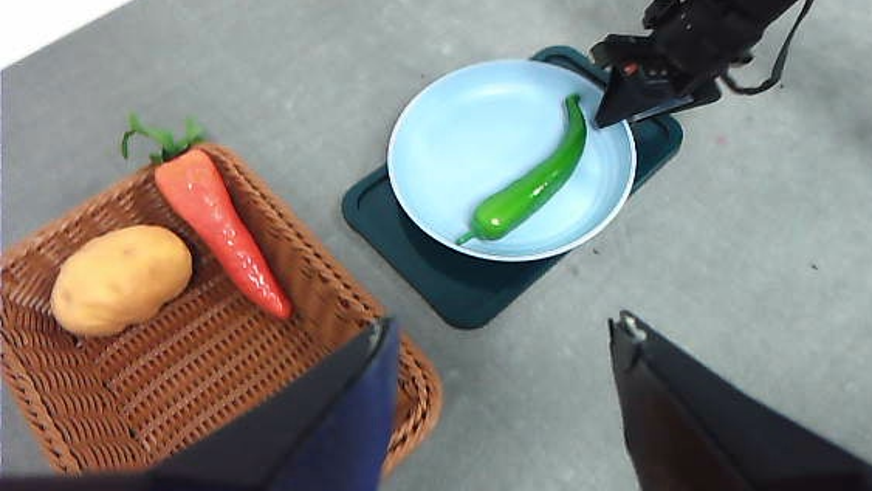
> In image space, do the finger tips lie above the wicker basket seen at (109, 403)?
Yes.
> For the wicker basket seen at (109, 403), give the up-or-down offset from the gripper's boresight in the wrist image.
22.0 centimetres down.
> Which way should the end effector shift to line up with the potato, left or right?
Left.
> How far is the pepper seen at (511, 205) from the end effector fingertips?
41.0 centimetres.
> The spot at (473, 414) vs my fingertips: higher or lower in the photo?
Lower.
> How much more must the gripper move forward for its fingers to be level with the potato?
30.0 centimetres.
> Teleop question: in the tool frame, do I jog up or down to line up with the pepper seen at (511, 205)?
Down.
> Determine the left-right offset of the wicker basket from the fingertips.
26.2 centimetres to the left.
